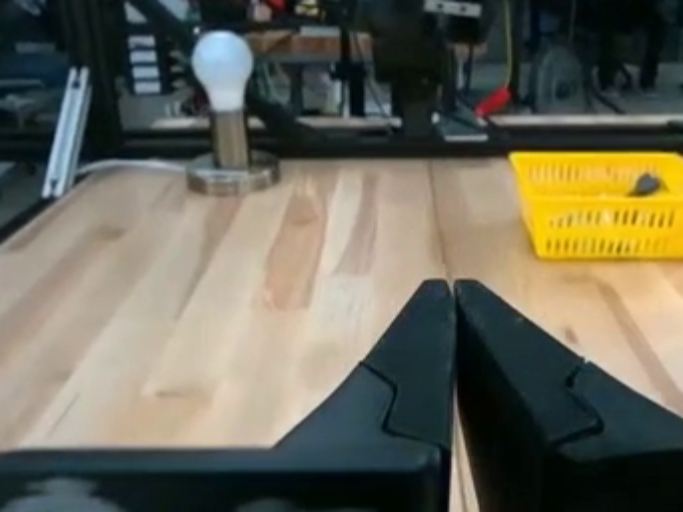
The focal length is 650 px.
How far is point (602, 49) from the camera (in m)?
3.682
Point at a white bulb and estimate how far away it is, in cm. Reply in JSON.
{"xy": [220, 55], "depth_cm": 63.1}
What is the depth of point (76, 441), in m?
0.331
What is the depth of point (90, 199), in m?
0.638
